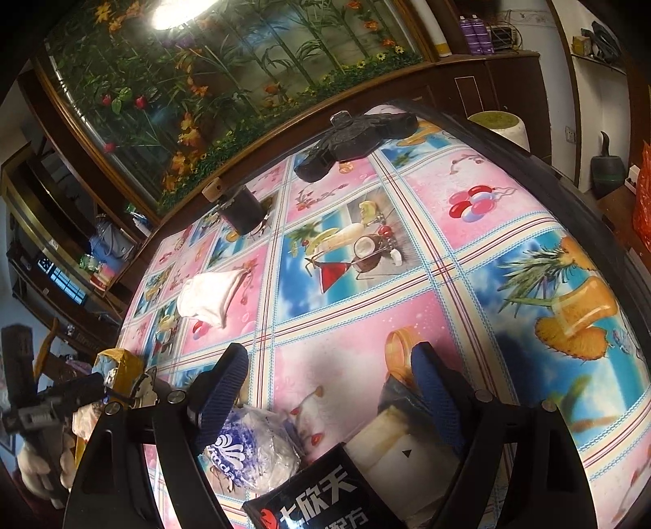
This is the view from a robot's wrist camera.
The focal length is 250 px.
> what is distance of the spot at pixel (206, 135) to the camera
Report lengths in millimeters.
About 1047 mm.
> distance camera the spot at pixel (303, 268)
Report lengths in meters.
About 0.253 m.
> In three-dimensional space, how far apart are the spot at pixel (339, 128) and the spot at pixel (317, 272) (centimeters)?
About 30.8 cm.
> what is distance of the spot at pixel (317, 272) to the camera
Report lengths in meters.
About 0.239 m.
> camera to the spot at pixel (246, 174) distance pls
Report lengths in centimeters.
About 117.0 cm.
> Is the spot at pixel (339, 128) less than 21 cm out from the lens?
No.
